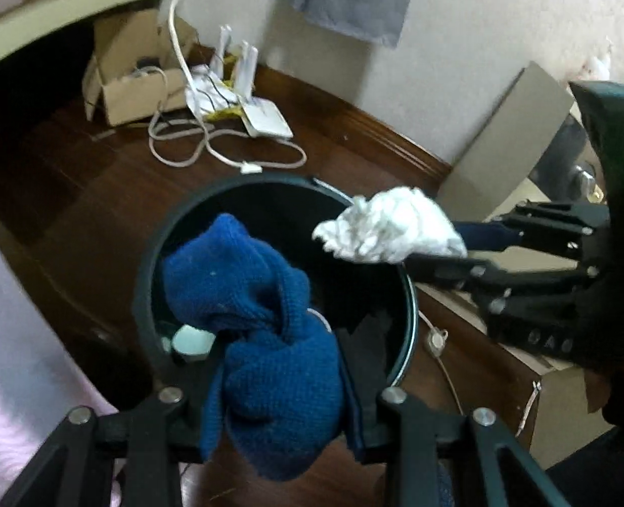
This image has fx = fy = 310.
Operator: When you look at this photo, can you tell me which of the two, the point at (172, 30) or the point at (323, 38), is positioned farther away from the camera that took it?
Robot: The point at (323, 38).
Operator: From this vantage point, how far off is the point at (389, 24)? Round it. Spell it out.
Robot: Seventeen inches.
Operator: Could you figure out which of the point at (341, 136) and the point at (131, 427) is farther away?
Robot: The point at (341, 136).
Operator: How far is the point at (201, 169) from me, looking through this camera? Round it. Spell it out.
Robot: Twenty-three inches.
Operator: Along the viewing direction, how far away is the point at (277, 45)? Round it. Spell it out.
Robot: Twenty-seven inches.
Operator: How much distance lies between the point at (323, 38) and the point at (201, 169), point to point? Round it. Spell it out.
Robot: Eighteen inches.
